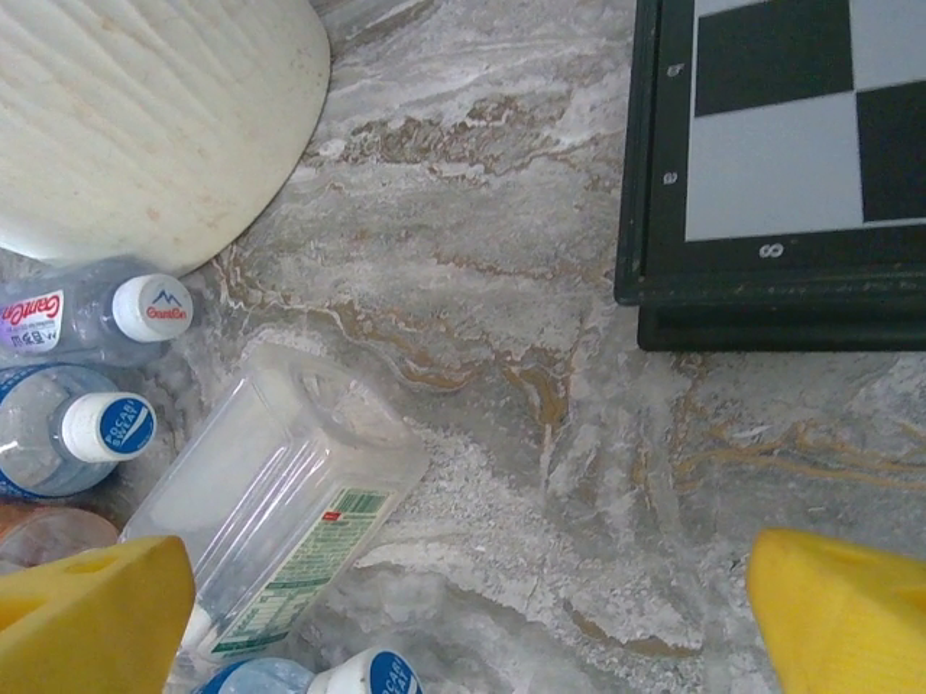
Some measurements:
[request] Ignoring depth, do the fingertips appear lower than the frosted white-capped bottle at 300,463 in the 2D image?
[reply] Yes.
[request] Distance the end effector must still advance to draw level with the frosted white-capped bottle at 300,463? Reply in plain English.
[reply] Only counting the approach direction, the frosted white-capped bottle at 300,463 is forward of the fingertip plane by 6 centimeters.
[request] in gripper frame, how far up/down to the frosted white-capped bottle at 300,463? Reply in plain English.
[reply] In the tool frame, the vertical correction needed to align with the frosted white-capped bottle at 300,463 is 3 centimeters down.
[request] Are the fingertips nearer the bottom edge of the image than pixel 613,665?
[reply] No.
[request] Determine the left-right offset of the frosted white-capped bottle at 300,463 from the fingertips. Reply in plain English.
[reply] The side-to-side move that centers the gripper on the frosted white-capped bottle at 300,463 is 5 centimeters left.
